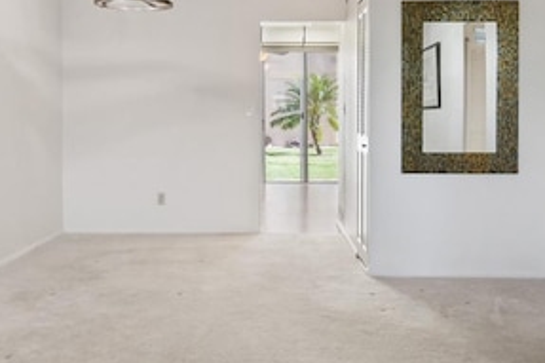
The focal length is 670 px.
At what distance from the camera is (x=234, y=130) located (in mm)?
6601

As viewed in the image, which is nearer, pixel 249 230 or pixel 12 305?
pixel 12 305

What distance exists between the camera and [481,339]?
12.0 ft

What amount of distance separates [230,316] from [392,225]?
61.1 inches

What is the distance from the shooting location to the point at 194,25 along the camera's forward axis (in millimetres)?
6499

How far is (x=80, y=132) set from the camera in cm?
658

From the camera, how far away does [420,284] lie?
4.79 m

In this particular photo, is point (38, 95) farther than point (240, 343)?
Yes

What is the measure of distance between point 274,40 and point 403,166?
18.0ft

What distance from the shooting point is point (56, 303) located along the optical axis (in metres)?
4.26

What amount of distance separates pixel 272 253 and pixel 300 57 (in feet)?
19.4

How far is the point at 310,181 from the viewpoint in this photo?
11.0 metres

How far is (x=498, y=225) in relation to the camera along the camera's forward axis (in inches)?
197

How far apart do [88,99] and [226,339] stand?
369 centimetres

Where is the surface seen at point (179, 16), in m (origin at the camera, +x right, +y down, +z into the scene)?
(-0.92, -1.63, 6.48)

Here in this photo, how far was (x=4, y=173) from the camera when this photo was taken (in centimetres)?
528

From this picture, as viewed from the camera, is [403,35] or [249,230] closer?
[403,35]

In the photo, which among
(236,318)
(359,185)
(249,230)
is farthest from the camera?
(249,230)

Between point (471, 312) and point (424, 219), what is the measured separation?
3.29 ft

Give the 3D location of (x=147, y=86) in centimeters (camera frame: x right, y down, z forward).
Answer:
(-124, -94, 655)

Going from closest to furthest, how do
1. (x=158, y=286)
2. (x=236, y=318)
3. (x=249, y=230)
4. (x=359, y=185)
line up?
(x=236, y=318)
(x=158, y=286)
(x=359, y=185)
(x=249, y=230)

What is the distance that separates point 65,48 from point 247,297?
11.4 feet

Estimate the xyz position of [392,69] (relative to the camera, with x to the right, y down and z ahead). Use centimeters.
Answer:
(88, -83, 489)
